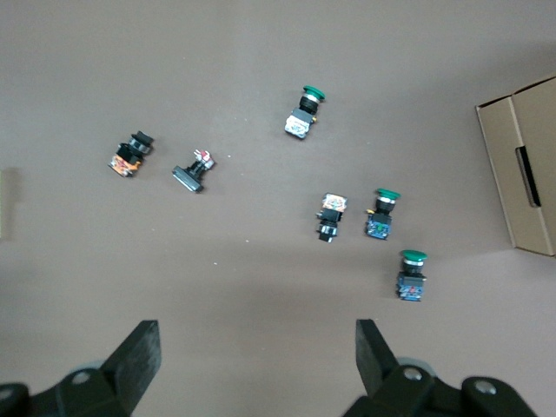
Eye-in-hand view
[request] Estimate the camera's range to the spot at x=347, y=178. A rough figure will do.
[reply] 56 centimetres.
[request] What's the camera depth reading for the spot at x=242, y=400? A rough figure will do.
[reply] 59 centimetres.
[request] Tell me if the spot at x=457, y=175 is beyond 110 centimetres from the camera. Yes or no?
[reply] No.
[request] What depth would a depth sensor at the camera report for the spot at x=525, y=206? A rough figure will do.
[reply] 50 centimetres.
[request] What's the length of the vector from the spot at x=525, y=206 to the spot at x=347, y=178? A rough figure will do.
[reply] 27 centimetres.
